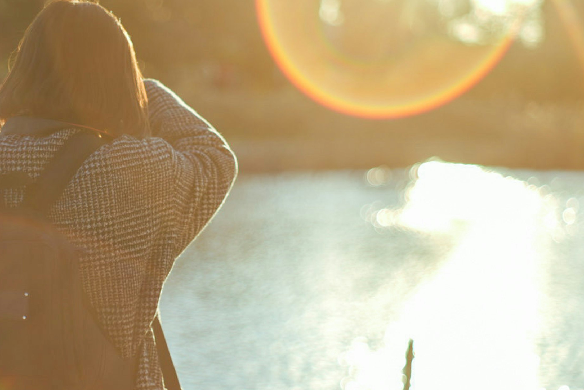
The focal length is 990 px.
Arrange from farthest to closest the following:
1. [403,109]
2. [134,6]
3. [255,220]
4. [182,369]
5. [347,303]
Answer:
[403,109], [134,6], [255,220], [347,303], [182,369]

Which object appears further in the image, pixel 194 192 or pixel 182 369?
pixel 182 369

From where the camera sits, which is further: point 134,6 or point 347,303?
point 134,6

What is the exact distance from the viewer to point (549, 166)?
223 ft

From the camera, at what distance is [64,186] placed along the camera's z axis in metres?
1.93

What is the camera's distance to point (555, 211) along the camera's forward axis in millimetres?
41576

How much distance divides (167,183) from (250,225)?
1150 inches

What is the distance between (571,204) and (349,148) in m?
15.3

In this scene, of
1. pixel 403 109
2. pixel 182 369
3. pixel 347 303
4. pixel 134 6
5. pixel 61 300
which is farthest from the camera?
pixel 403 109

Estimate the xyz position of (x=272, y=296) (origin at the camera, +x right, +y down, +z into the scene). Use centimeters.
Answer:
(-40, 210, 2051)

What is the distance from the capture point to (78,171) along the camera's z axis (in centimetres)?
194

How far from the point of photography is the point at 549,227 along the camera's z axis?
118 feet

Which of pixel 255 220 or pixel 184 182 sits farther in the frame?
pixel 255 220

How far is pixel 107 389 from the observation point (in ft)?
6.48

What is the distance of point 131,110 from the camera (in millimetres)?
2084

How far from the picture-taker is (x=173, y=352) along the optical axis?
51.1ft

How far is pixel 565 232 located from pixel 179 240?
33704mm

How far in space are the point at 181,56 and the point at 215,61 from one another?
9.56 m

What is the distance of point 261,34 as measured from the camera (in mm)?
63667

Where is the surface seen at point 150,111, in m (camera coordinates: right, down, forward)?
(-0.32, -0.19, 2.24)

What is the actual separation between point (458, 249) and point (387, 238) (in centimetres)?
220

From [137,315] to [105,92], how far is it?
469mm

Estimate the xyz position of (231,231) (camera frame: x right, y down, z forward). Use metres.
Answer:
(-1.86, 1.10, 30.22)
